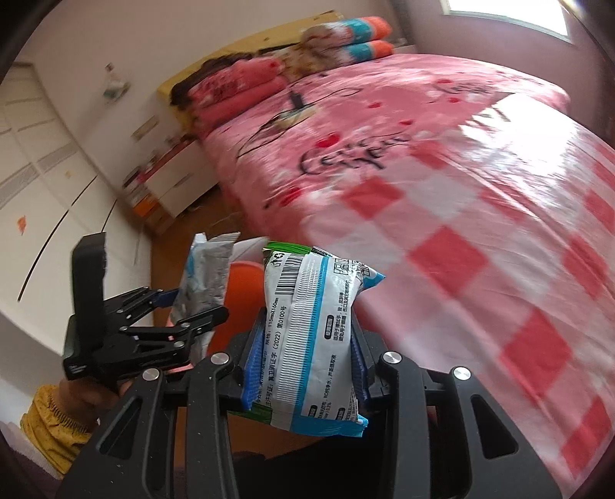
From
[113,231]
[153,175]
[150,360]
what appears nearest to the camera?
[150,360]

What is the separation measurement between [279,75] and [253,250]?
59.34 inches

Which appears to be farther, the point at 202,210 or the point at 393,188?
the point at 202,210

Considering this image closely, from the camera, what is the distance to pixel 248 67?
1118mm

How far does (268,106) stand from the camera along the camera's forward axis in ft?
3.818

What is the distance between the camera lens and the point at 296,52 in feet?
4.386

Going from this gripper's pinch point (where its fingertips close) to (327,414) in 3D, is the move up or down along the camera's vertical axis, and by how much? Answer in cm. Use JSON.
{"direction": "down", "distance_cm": 3.1}

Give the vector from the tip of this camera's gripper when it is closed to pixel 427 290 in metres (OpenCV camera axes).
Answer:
(0.090, -0.009, 0.036)

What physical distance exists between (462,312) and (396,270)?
66 mm

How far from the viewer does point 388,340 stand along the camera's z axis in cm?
15.5

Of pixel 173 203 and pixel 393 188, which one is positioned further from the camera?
pixel 173 203

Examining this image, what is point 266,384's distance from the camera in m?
0.088

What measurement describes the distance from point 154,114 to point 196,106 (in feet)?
2.023

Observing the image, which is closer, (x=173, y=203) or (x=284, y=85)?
(x=284, y=85)

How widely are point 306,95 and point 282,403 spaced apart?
4.137ft

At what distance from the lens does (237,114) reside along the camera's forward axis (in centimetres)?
126.6

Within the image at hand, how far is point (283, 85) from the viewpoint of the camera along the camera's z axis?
4.310 feet

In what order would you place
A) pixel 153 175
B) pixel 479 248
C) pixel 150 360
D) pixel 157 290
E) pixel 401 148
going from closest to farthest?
pixel 150 360, pixel 479 248, pixel 157 290, pixel 401 148, pixel 153 175

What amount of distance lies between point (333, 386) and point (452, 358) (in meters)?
0.099

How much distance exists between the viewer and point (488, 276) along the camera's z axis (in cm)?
14.8

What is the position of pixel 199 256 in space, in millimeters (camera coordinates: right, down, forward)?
(-102, 2, 202)

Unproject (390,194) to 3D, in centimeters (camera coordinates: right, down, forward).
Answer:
(8.7, -6.4, 23.7)

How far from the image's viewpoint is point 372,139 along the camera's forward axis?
1.673 feet

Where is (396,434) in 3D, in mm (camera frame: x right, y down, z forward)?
(22, 46, 44)

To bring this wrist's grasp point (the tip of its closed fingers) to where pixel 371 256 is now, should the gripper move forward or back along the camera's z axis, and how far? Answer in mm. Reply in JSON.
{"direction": "forward", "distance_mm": 74}

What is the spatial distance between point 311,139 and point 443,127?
1.204 ft

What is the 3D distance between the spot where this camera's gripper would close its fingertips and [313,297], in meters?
0.026
